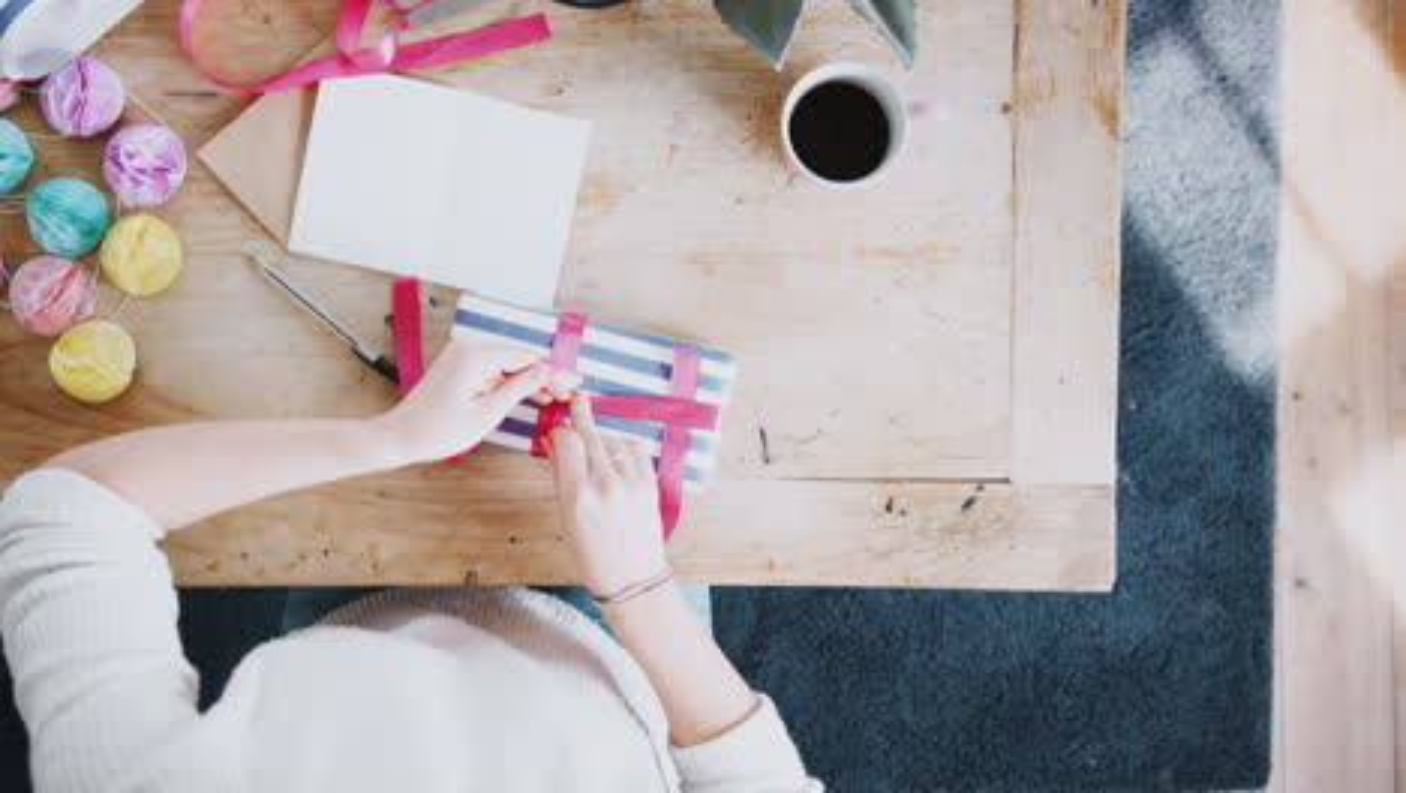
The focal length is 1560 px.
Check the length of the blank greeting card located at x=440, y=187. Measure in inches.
About 7.6 inches.

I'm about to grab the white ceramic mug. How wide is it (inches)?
It's about 3.3 inches across.

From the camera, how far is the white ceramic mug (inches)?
I'd estimate 42.1 inches.

